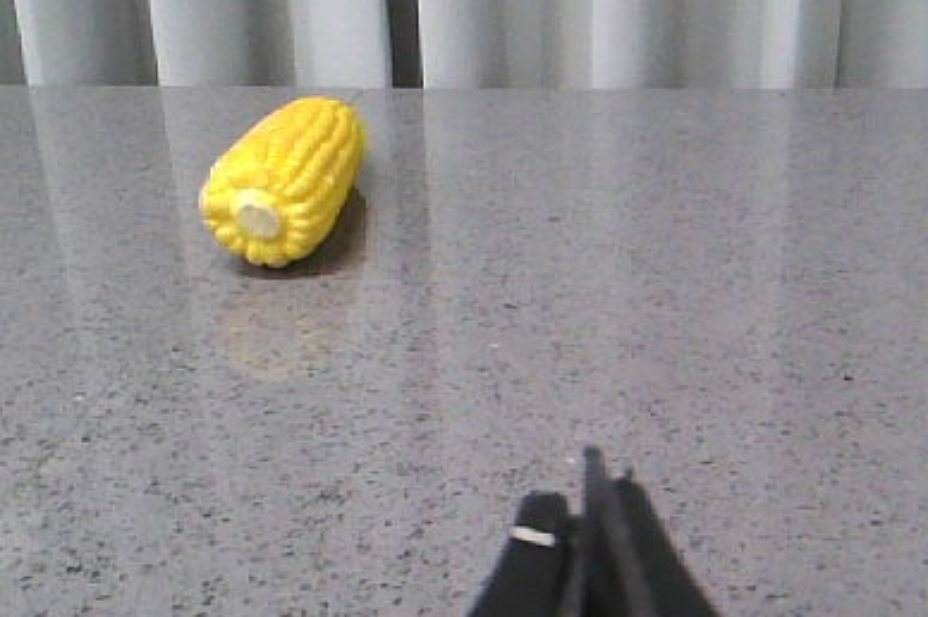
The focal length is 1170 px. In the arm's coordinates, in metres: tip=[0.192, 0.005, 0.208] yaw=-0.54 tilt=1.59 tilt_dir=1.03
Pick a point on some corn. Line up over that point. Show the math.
Corn: pixel (288, 178)
Where the gripper would land: below the image
Offset right in the image ~ -0.118 m
Offset up in the image ~ 0.341 m
Image right, in the arm's axes = (cos(yaw), sin(yaw)) = (cos(-0.54), sin(-0.54)) = (0.858, -0.514)
Image up, in the arm's axes = (-sin(yaw), cos(yaw)) = (0.514, 0.858)
Move = offset right * image right + offset up * image up = -0.118 * (0.858, -0.514) + 0.341 * (0.514, 0.858) = (0.074, 0.353) m
Target = tip + move = (0.192, 0.005) + (0.074, 0.353) = (0.266, 0.358) m
Distance to move = sqrt(0.074**2 + 0.353**2) = 0.361 m
Lined up to begin with (within 0.02 m)? 0.361 >= 0.02, so no
